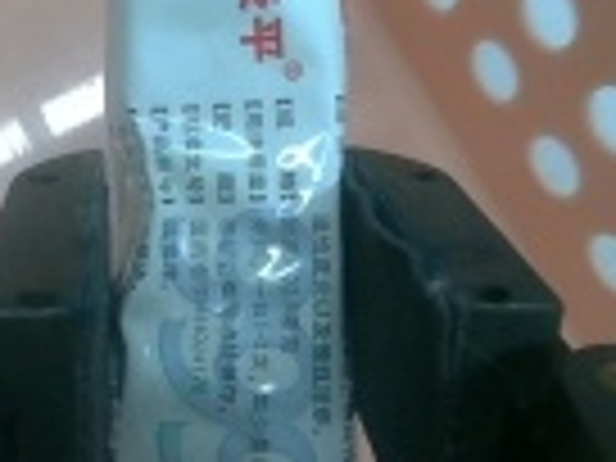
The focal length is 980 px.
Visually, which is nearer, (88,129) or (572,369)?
(572,369)

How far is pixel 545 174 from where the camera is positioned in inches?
5.43

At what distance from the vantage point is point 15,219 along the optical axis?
94 millimetres

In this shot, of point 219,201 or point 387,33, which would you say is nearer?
point 219,201

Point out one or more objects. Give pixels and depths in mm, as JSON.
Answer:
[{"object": "soft tube", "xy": [242, 301], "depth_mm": 97}]

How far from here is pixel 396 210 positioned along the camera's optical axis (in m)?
0.099

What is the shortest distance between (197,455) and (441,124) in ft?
0.253

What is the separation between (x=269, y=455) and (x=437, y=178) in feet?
0.113

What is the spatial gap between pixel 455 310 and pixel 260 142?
2.8cm

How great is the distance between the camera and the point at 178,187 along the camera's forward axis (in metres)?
0.098

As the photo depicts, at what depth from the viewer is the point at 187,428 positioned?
0.094 meters

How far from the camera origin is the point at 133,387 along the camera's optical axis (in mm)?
94

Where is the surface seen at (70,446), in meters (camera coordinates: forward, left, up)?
(0.080, 0.020, -0.018)

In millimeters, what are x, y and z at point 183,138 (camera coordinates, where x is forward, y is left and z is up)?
(98, 13, 9)

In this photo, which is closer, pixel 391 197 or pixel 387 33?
pixel 391 197

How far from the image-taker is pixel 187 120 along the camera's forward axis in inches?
3.87

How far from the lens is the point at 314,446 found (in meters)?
0.097
